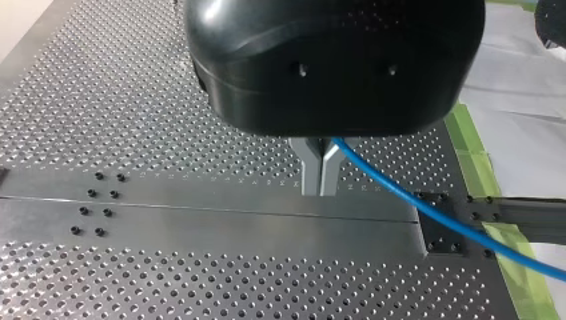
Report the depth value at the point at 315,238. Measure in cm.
approx. 52.8 centimetres

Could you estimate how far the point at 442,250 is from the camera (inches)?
approx. 20.7 inches

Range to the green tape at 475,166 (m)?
approx. 0.635 metres

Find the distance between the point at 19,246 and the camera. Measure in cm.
approx. 49.3 centimetres

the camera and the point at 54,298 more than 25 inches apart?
no

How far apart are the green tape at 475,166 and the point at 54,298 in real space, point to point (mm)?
approx. 603 millimetres

